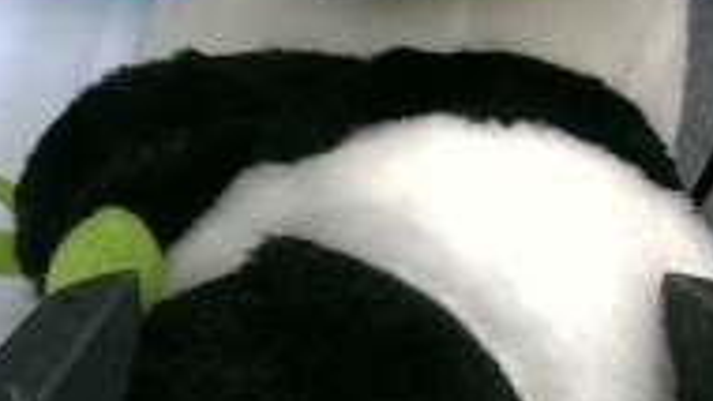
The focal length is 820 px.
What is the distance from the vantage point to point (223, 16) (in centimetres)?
14.4

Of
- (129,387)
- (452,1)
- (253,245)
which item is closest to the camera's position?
(129,387)

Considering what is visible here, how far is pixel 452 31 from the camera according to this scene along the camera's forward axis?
13.3cm

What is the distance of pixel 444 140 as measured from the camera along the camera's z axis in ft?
0.393

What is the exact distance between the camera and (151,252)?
98 mm

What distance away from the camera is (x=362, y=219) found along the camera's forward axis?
99 mm

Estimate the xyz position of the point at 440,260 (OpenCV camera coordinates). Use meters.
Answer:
(0.009, 0.007, 0.091)

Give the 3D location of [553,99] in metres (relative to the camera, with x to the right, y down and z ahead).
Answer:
(0.030, -0.015, 0.127)

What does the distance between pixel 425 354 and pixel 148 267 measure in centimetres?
3.5

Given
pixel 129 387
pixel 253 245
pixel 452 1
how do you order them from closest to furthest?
pixel 129 387
pixel 253 245
pixel 452 1

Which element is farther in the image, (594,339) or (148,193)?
(148,193)

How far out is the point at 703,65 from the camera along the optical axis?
1.178m

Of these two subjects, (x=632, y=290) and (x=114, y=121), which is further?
(x=114, y=121)

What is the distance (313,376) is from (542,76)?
6.6cm

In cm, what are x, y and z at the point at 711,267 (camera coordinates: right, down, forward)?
(4.8, 0.9, 11.1)

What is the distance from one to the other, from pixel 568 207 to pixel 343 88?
0.135 ft

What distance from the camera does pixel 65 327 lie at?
0.259ft

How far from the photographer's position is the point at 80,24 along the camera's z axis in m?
0.282

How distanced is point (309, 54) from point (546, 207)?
0.048 m

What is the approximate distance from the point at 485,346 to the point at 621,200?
30mm

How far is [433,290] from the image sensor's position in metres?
0.091

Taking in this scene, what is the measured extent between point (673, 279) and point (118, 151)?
0.083 meters

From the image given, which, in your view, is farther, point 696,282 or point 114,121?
point 114,121
